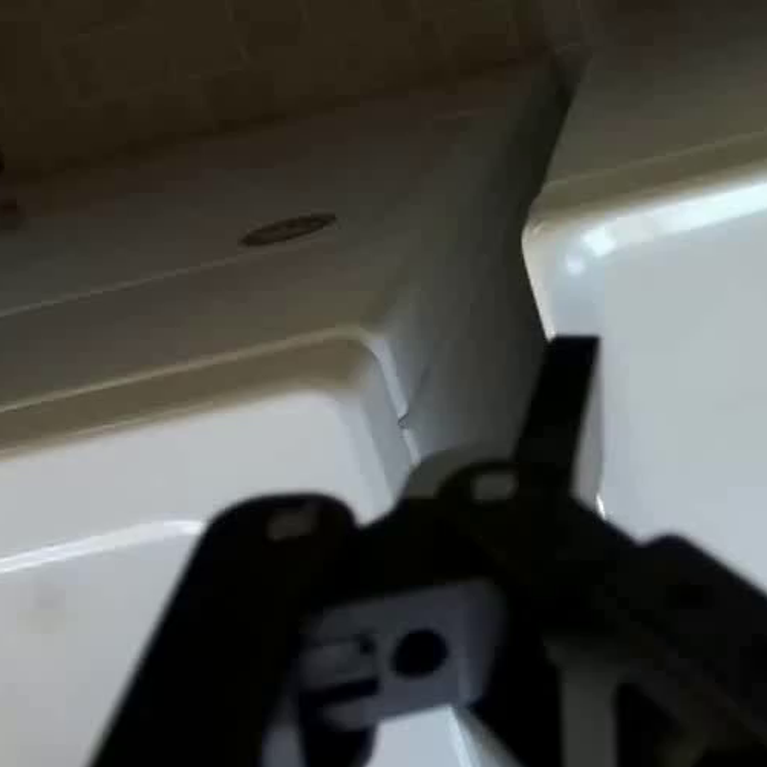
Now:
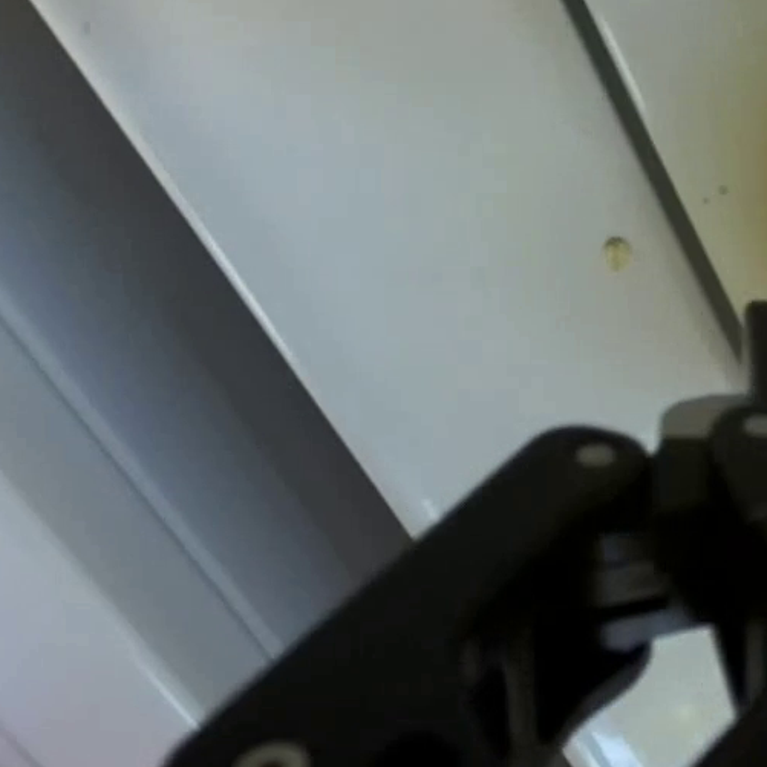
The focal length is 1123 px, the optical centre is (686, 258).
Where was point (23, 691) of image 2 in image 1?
out of view
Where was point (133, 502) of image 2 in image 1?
out of view
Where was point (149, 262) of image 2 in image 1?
hidden
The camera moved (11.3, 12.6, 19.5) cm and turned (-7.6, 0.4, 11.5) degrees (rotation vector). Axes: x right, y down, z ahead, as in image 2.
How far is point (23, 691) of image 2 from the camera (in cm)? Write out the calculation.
Match in image 1: out of view, so can't triangulate
Depth ≈ 25.4 cm
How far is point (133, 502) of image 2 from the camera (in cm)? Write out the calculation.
Match in image 1: out of view, so can't triangulate
Depth ≈ 27.1 cm
